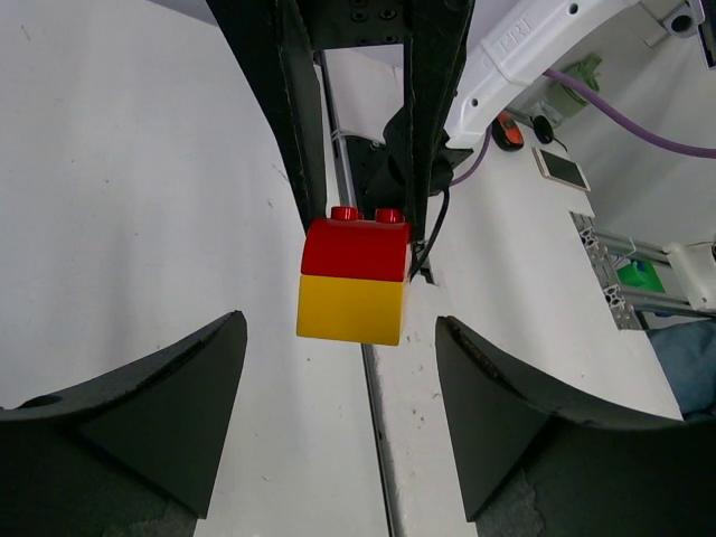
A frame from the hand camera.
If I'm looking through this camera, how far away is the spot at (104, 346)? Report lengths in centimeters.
The camera is separated from the spot at (104, 346) by 33.5 centimeters.

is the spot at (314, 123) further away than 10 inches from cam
no

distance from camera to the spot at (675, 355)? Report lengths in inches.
The spot at (675, 355) has a depth from the camera of 31.8 inches.

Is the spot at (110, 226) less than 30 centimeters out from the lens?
no

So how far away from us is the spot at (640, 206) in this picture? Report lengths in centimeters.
The spot at (640, 206) sits 146.0 centimeters from the camera.

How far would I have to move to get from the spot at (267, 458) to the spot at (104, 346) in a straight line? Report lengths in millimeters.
The distance separating the spot at (267, 458) and the spot at (104, 346) is roughly 157 millimeters.

